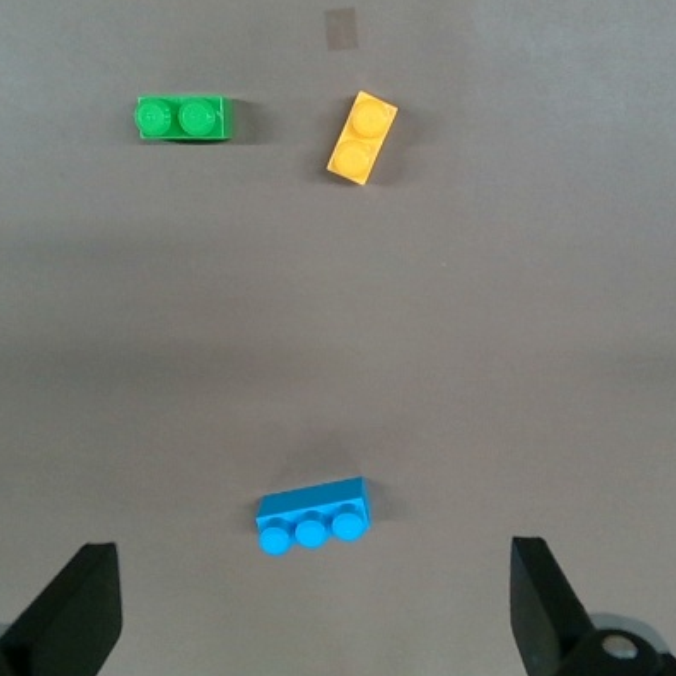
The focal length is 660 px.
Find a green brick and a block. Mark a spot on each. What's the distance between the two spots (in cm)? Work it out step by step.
Green brick: pixel (163, 116), depth ≈ 47.5 cm
Block: pixel (311, 516), depth ≈ 56.1 cm
Gap in the image plane ≈ 33.1 cm
Depth gap = 56.1 − 47.5 = 8.6 cm
Total distance = √(gap in the image plane² + depth gap²) = √(33.1² + 8.6²) = 34.2 cm
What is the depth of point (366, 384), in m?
0.577
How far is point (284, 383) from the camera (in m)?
0.577
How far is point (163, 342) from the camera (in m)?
0.568
